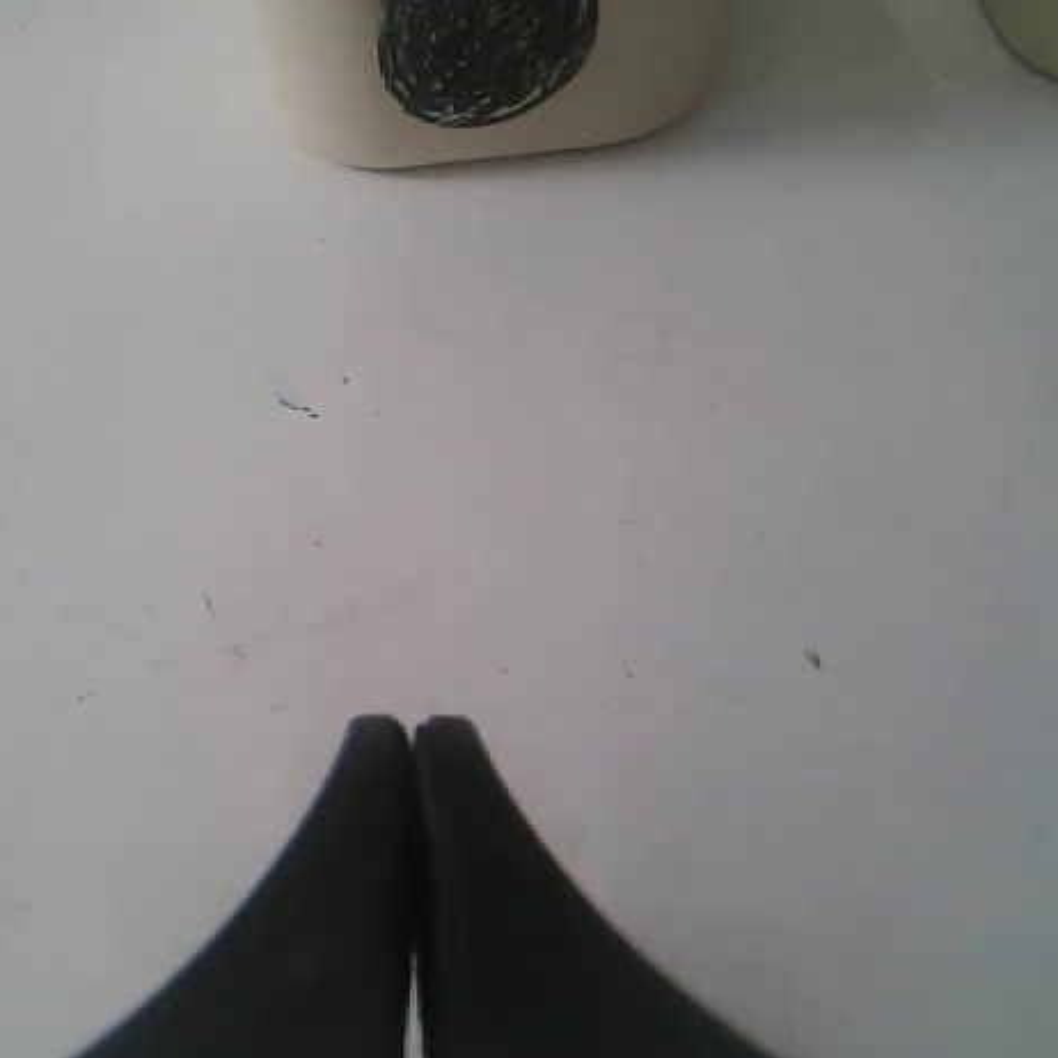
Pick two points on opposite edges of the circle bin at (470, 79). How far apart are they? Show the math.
Real size ≈ 13.7 cm
Edges: (278, 83), (706, 83)
Size in pixels = 706 - 278 = 428 px
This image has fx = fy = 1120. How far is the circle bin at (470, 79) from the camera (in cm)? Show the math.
Distance from the camera = focal length * real size / size in pixels = 1120 * 13.7 / 428 = 35.9 cm
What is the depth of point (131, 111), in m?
0.409
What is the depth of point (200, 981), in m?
0.071
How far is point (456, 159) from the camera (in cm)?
35.8
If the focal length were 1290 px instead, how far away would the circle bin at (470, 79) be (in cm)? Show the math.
Distance from the camera = focal length * real size / size in pixels = 1290 * 13.7 / 428 = 41.3 cm
